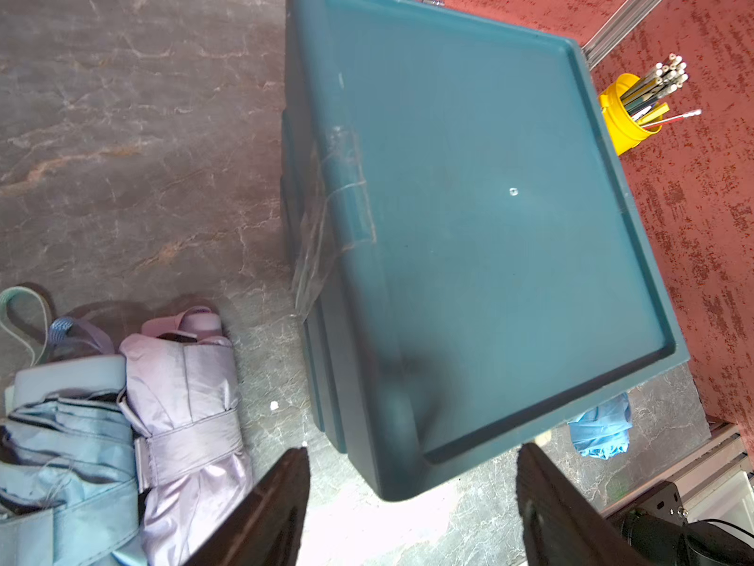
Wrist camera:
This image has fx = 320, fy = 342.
The axial distance from the jaws to the blue fabric seen at (599, 431) is 16.7 cm.
The sideways correction needed to align the end effector with the blue fabric seen at (599, 431) is 19.6 cm right.
